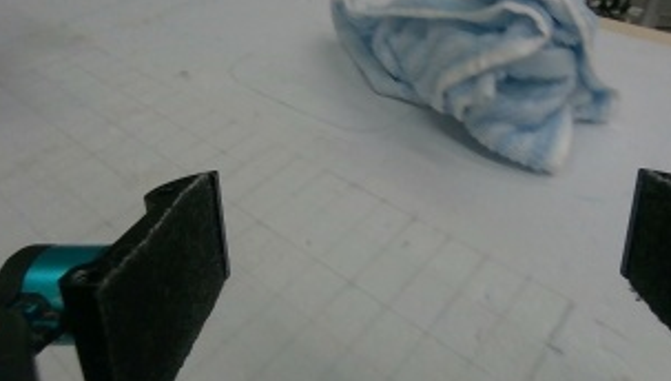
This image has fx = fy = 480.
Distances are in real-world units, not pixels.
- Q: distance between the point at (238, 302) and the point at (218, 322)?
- It comes to 1.1 cm.
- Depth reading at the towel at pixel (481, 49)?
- Estimated at 22.7 cm.
